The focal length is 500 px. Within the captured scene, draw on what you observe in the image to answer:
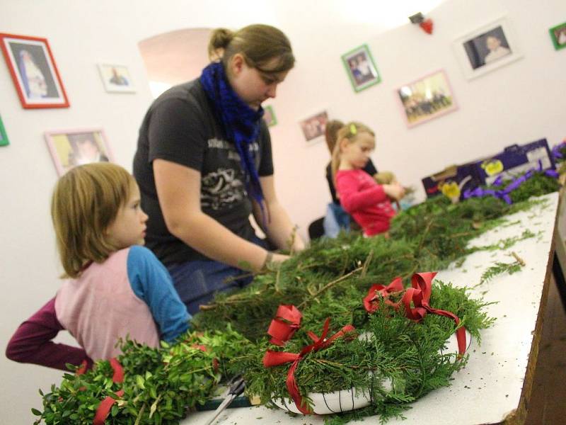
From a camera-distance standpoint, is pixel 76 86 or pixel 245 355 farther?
pixel 76 86

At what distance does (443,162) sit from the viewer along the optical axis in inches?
199

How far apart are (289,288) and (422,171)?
4.41 meters

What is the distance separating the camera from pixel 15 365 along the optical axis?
200 centimetres

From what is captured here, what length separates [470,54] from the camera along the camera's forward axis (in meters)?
4.75

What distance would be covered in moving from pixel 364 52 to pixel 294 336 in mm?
4844

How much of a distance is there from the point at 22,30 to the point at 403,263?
2.31 meters

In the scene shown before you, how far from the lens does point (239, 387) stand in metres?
0.81

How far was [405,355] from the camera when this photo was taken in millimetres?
603

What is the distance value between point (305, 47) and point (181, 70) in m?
1.39

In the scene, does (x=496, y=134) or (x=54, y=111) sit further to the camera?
(x=496, y=134)

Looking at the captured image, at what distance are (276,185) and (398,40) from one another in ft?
6.90

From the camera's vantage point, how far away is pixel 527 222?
59.6 inches

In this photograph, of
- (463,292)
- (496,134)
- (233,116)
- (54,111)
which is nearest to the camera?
(463,292)

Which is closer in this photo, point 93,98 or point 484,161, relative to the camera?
point 484,161

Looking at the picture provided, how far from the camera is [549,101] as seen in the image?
14.8ft

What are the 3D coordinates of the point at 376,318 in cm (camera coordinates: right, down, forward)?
(12, 14, 66)

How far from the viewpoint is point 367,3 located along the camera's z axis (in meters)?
5.10

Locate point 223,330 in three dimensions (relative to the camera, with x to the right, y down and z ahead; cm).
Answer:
(-12, 24, 102)

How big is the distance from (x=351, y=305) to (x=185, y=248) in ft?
2.91

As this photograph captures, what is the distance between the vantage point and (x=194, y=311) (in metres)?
1.43

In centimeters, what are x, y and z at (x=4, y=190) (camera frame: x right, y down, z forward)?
(-122, -10, 219)

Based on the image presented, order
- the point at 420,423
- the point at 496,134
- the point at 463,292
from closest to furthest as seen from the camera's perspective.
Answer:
the point at 420,423 → the point at 463,292 → the point at 496,134
